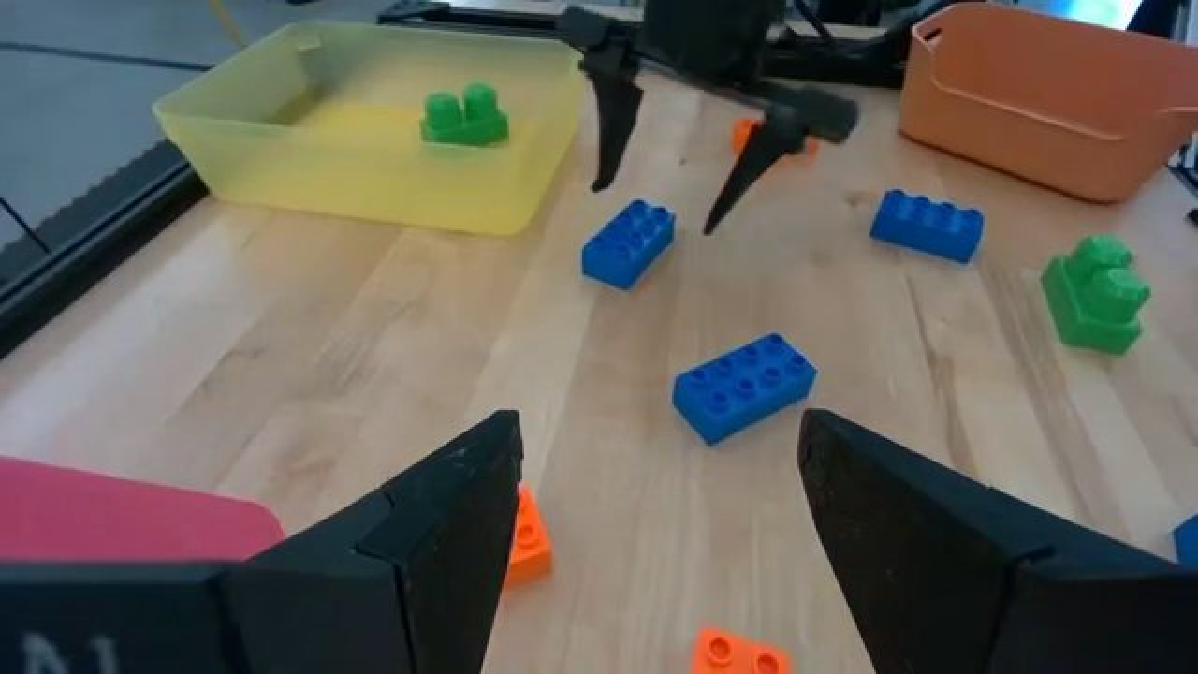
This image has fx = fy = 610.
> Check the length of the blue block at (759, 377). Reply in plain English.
At its longest, the blue block at (759, 377) measures roughly 0.067 m.
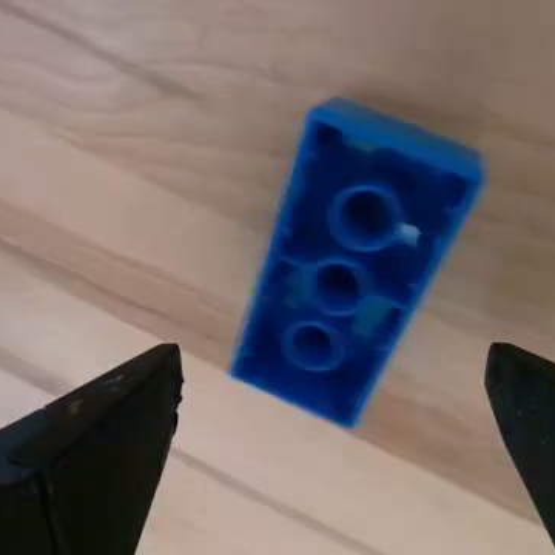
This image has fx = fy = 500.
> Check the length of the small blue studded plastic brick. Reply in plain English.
At its longest, the small blue studded plastic brick measures roughly 0.069 m.
